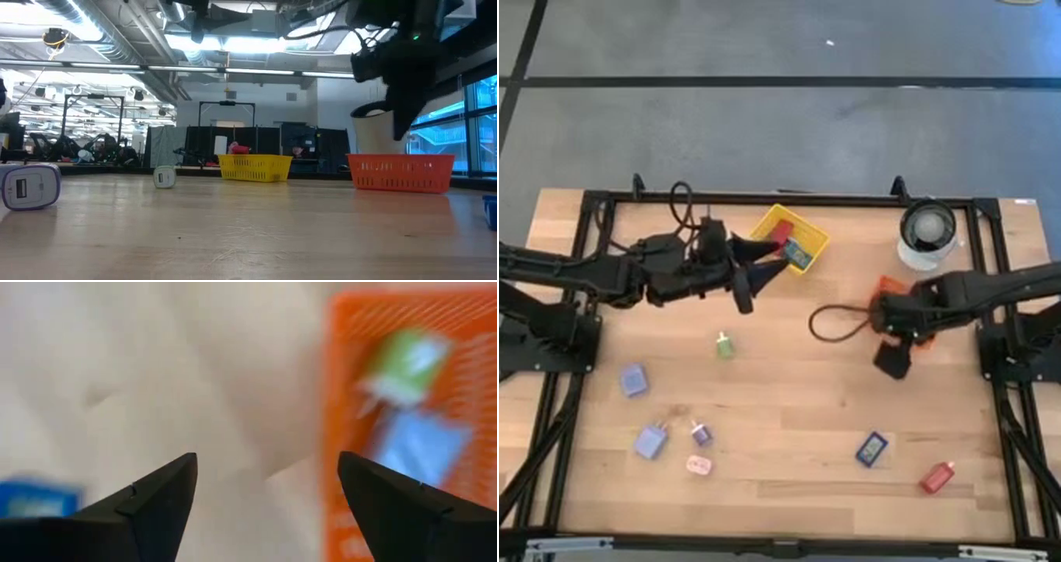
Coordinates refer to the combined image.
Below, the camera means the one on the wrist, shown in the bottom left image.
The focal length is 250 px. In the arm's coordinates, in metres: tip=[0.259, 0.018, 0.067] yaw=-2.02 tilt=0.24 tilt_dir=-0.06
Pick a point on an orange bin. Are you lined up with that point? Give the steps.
Orange bin: pixel (404, 438)
Where the gripper would land: (272, 430)
Error right in the picture ≈ 0.081 m
Error up in the picture ≈ 0.002 m
Picture right, in the arm's axes = (cos(yaw), sin(yaw)) = (cos(-2.02), sin(-2.02)) = (-0.434, -0.901)
Picture up, in the arm's axes = (-sin(yaw), cos(yaw)) = (0.901, -0.434)
Move = error right × picture right + error up × picture up = 0.081 × (-0.434, -0.901) + 0.002 × (0.901, -0.434) = (-0.033, -0.074) m
Goal = tip + move = (0.259, 0.018) + (-0.033, -0.074) = (0.226, -0.056) m
Distance to move = √((-0.033)² + (-0.074)²) = 0.081 m
Lined up (within 0.02 m)? 0.081 ≥ 0.02, so no
